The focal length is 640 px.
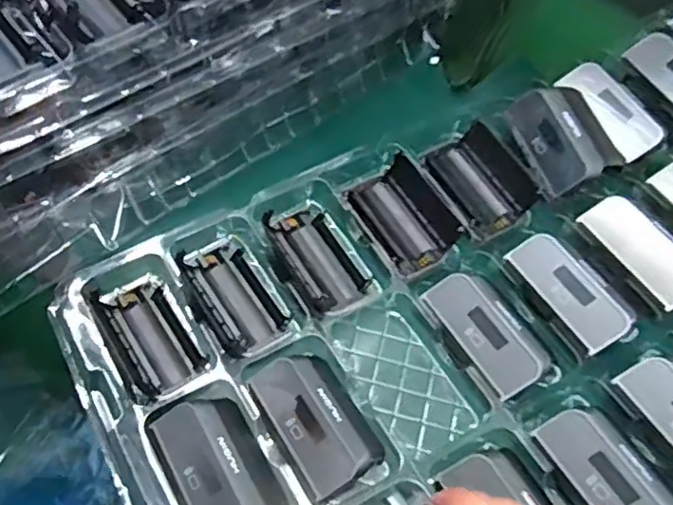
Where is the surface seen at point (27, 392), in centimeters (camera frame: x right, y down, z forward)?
(-37.1, 16.8, 70.5)

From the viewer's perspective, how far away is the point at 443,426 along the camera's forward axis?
14.22 inches

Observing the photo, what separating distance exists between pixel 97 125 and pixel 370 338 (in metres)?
0.204

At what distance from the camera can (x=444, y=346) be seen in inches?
14.80

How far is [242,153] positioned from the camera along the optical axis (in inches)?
17.29

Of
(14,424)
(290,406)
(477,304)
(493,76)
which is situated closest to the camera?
(290,406)

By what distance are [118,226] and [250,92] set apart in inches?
4.83

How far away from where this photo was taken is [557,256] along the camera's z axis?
0.401 metres

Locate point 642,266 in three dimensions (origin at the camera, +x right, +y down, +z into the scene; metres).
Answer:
(0.177, 0.010, 0.414)

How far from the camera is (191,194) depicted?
42.7cm

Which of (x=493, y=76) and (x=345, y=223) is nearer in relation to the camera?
(x=345, y=223)

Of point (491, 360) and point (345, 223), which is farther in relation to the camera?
point (345, 223)

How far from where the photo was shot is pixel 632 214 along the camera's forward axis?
16.78 inches

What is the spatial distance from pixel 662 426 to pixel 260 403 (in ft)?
0.684

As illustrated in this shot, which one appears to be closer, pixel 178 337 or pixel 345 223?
pixel 178 337

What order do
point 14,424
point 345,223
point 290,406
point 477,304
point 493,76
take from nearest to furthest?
point 290,406 < point 477,304 < point 345,223 < point 493,76 < point 14,424

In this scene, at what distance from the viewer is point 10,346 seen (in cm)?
74.2

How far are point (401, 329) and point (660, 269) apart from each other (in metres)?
0.154

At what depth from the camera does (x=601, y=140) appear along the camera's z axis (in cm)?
44.6

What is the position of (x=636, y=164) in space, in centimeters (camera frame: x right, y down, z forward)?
(19.1, -5.5, 45.9)

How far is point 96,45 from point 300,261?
17.0cm

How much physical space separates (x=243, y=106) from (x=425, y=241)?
0.146 m

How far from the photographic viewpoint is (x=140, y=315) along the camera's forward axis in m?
0.366
